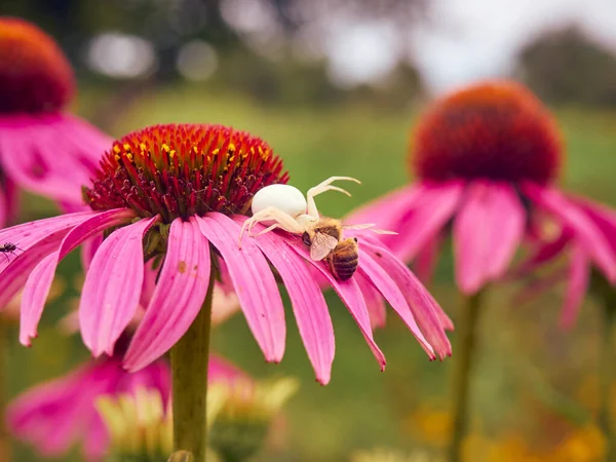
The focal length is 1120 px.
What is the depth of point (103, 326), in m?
0.12
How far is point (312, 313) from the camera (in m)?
0.13
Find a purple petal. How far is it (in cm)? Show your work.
Pixel: (303, 301)
Edge pixels: (239, 217), (330, 377)
Apparent span = √((330 − 239)² + (377 − 217)²) = 184 px
Actual span ≈ 2.2 cm
Distance = focal length × actual span ÷ apparent span = 1120 × 2.2 ÷ 184 = 13.4 cm
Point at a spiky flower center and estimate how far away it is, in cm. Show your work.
Pixel: (184, 171)
Edge pixels: (85, 188), (280, 163)
Apparent span = √((280 − 85)² + (188 − 163)²) = 197 px
Actual span ≈ 2.8 cm
Distance = focal length × actual span ÷ apparent span = 1120 × 2.8 ÷ 197 = 15.9 cm
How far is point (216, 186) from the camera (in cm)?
15.7
